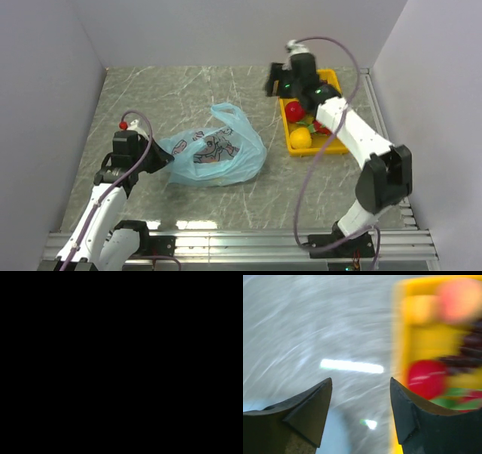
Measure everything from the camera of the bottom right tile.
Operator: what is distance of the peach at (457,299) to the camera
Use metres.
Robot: Roughly 0.249 m.
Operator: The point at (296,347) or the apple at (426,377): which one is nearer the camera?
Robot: Going with the apple at (426,377).
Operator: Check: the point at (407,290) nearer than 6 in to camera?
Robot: no
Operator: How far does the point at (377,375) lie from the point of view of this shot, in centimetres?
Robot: 35.4 cm or so.
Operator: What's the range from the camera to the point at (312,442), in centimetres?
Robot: Somewhere near 9.7 cm.
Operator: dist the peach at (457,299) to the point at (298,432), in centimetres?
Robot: Roughly 29.9 cm in a straight line.
